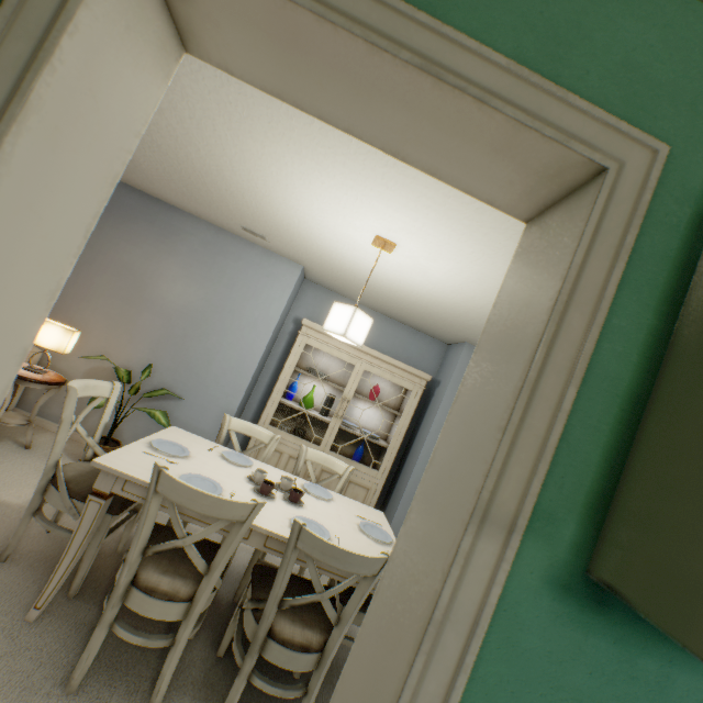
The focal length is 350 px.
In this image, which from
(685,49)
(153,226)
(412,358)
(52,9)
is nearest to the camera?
(52,9)

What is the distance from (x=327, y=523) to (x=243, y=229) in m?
2.65

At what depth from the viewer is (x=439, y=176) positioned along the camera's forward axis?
809 mm

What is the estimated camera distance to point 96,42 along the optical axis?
57cm

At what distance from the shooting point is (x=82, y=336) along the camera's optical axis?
136 inches

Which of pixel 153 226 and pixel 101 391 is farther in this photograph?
pixel 153 226

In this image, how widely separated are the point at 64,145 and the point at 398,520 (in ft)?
12.8

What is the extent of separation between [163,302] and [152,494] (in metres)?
2.61

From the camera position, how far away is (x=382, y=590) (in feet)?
2.41

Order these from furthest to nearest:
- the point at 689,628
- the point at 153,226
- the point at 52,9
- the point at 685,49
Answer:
the point at 153,226 → the point at 685,49 → the point at 52,9 → the point at 689,628

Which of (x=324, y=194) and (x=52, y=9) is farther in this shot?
(x=324, y=194)

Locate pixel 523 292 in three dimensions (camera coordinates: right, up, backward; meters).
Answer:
(0.35, 0.12, -0.71)

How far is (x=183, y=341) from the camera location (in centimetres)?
355

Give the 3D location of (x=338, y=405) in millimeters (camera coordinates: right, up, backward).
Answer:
(-133, -573, -3705)

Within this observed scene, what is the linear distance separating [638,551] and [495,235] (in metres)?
1.46

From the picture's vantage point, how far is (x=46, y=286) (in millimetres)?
686

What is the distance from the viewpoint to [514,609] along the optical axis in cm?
58

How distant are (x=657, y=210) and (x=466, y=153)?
36 cm

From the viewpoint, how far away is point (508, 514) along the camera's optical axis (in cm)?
56

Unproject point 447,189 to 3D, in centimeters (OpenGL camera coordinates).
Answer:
(41, 69, -150)

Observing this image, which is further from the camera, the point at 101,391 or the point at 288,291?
the point at 288,291

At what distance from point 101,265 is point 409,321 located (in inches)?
128

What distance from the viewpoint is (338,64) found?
2.08ft
